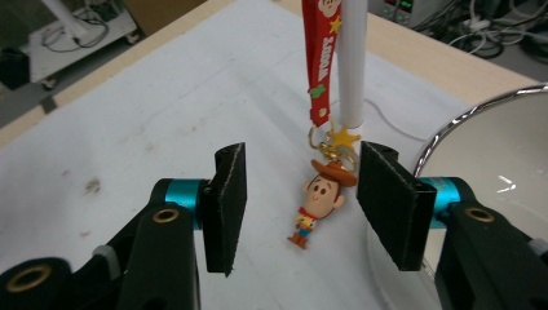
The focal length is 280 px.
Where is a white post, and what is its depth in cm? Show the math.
Position in the image: (350, 41)
Edge pixels: (339, 63), (364, 64)
Span in the image = √((364 − 339)² + (64 − 63)²) = 25 px
True span ≈ 1.7 cm
Distance from the camera = focal length × true span ÷ span in the image = 280 × 1.7 ÷ 25 = 19.0 cm
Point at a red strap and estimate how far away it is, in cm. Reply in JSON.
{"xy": [322, 48], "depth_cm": 17.3}
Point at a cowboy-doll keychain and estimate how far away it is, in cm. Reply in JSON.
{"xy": [335, 169], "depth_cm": 21.5}
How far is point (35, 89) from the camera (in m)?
1.730
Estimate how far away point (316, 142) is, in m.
0.268
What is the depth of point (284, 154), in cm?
27.1
